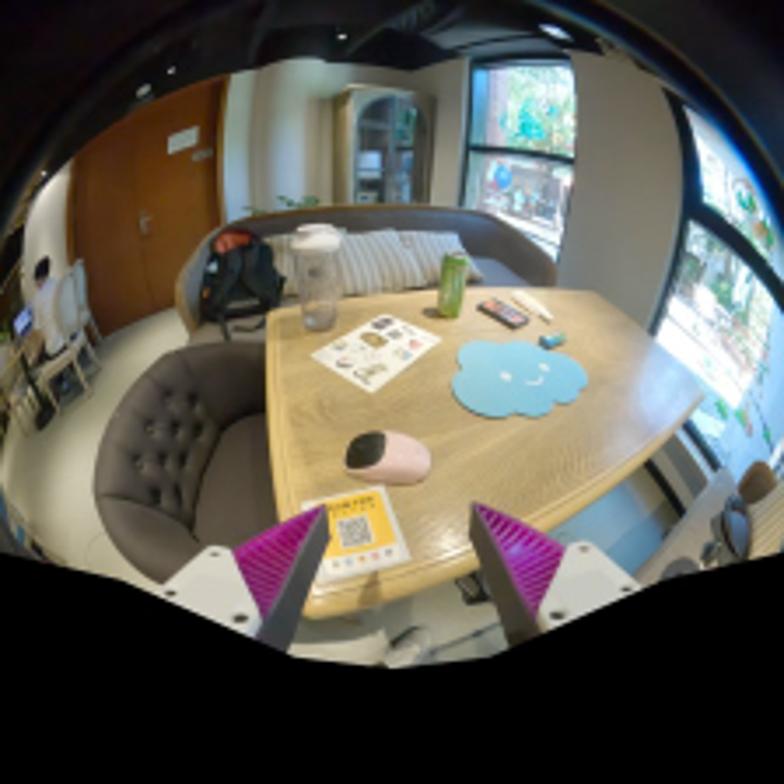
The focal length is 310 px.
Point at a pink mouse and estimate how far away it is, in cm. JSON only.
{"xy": [386, 456], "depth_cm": 34.4}
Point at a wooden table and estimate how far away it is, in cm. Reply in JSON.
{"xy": [526, 439], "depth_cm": 41.8}
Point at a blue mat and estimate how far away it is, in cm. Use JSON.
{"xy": [523, 379], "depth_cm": 51.9}
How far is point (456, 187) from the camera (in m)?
2.279
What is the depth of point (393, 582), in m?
0.269
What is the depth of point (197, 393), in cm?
66.5
